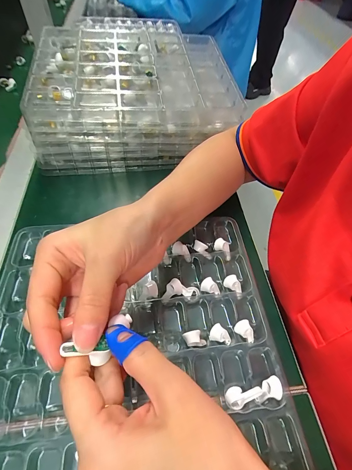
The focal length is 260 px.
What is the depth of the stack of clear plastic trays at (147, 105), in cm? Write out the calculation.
Endpoints: (21, 98), (244, 99)
True size ≈ 38.2 cm
Size in the image = √((244 - 21)² + (99 - 98)²) = 223 px
Depth = focal length × true size / size in the image = 260 × 38.2 / 223 = 44.5 cm
